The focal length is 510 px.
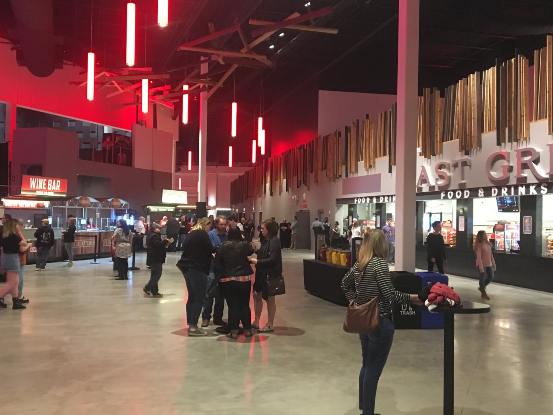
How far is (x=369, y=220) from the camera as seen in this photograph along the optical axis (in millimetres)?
18837

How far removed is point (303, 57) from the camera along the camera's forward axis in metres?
21.1

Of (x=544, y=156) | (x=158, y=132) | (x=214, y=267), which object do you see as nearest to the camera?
(x=214, y=267)

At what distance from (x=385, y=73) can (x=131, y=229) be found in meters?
12.6

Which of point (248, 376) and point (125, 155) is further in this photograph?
point (125, 155)

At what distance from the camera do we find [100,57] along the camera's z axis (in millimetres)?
20459

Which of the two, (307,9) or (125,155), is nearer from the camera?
(307,9)

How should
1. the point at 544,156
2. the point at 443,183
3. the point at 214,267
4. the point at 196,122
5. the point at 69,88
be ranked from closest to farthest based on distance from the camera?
the point at 214,267
the point at 544,156
the point at 443,183
the point at 69,88
the point at 196,122

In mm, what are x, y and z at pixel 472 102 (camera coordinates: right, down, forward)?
(4981, -2685, 13091)

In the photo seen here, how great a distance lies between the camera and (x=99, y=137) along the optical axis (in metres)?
24.4

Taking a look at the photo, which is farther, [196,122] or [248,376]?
[196,122]

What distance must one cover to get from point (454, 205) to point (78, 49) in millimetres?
14869

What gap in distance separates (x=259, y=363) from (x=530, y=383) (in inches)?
102

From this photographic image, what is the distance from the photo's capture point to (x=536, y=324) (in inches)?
305

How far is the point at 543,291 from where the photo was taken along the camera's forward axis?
11.2 meters

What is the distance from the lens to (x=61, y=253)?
1674 centimetres

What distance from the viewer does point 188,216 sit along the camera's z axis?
2842 centimetres

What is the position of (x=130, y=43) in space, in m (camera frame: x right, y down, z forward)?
(-2.50, -2.81, 8.57)

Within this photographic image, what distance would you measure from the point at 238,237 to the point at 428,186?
9.94 metres

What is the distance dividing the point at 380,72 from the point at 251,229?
9287mm

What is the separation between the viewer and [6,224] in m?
7.67

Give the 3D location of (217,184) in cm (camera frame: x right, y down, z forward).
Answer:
(-470, -181, 4031)

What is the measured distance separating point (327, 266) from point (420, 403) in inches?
210
